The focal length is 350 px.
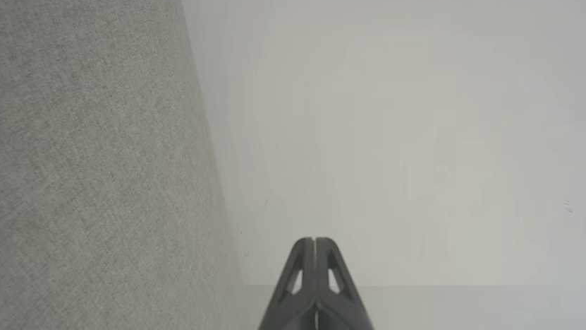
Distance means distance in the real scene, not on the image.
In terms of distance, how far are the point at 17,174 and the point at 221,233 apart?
1.070ft

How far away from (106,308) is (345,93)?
354mm

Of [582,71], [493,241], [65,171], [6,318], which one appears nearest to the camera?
[6,318]

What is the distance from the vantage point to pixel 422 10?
1.319 feet

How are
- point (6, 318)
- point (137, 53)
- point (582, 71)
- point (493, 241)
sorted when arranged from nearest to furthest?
point (6, 318) → point (137, 53) → point (582, 71) → point (493, 241)

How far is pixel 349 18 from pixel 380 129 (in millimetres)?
141

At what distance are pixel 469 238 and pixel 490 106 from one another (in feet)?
0.714

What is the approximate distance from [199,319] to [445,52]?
1.337 ft

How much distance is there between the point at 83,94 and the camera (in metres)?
0.206

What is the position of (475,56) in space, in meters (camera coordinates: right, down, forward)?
(0.213, -0.127, 0.405)

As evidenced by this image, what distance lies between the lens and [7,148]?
0.153m

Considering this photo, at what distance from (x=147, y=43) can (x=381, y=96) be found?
274 millimetres

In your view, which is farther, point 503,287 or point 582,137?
point 503,287

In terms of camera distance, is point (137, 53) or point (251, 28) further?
point (251, 28)

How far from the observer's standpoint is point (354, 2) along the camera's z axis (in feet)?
1.340

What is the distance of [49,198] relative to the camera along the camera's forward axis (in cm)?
17.1

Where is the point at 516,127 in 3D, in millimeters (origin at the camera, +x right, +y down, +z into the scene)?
(283, -49, 424)

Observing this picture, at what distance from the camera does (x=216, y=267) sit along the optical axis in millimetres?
428

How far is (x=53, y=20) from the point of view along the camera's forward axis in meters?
0.187

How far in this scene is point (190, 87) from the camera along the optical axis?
388mm

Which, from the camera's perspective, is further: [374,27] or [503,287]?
[503,287]

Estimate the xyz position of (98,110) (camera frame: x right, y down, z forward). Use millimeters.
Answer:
(-114, -31, 218)

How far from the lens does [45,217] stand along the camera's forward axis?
0.167 meters
